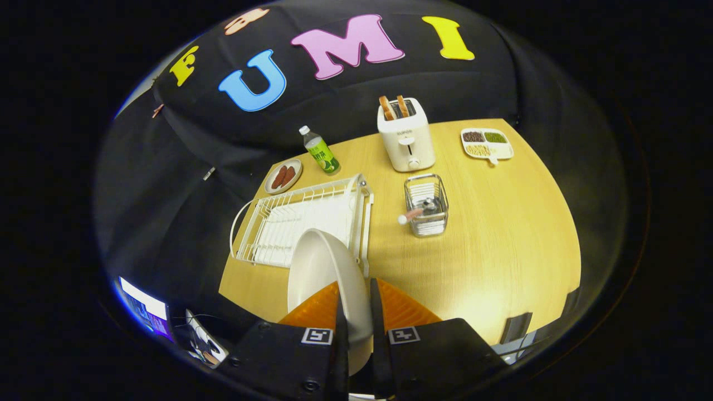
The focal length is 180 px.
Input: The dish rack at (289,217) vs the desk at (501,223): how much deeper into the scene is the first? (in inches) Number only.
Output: 9.8
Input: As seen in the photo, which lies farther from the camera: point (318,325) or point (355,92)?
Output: point (355,92)
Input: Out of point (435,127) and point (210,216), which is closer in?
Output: point (435,127)
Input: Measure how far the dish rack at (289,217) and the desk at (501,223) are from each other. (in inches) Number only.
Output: 22.7
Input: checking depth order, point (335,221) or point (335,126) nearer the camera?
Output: point (335,221)
